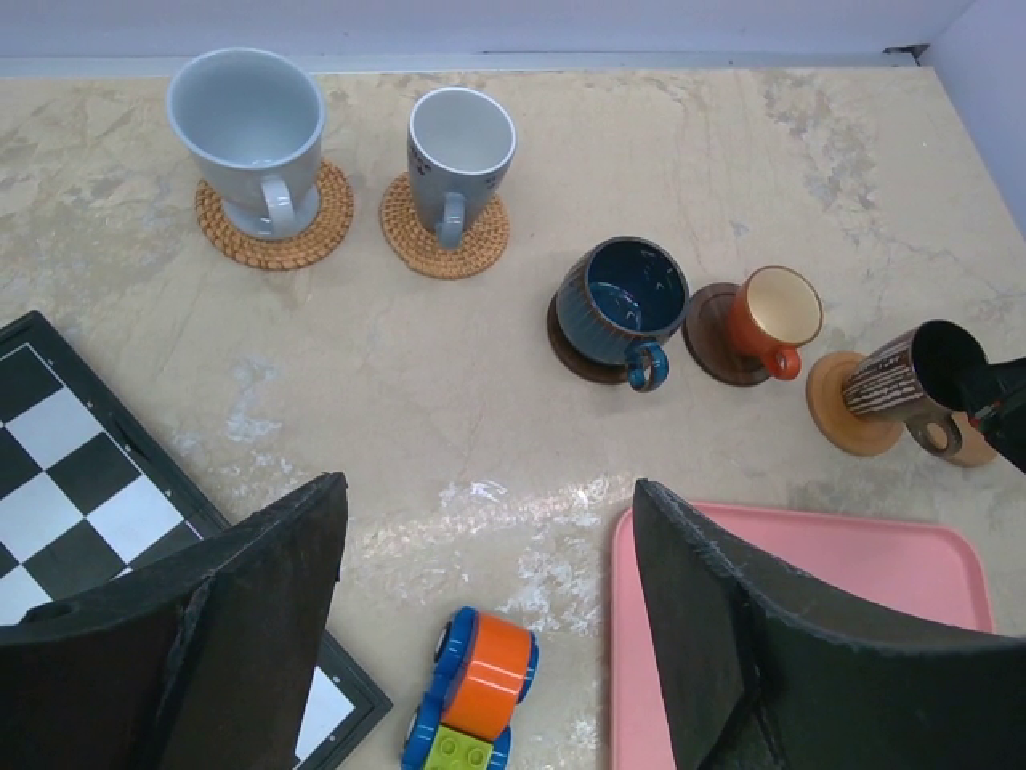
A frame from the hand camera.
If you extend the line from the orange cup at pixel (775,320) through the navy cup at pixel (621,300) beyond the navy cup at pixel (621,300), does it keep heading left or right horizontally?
Left.
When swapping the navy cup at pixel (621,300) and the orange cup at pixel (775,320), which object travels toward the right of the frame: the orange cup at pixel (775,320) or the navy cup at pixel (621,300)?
The navy cup.
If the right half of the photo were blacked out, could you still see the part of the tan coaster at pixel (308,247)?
Yes.
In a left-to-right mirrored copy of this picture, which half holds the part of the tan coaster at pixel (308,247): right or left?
Right.
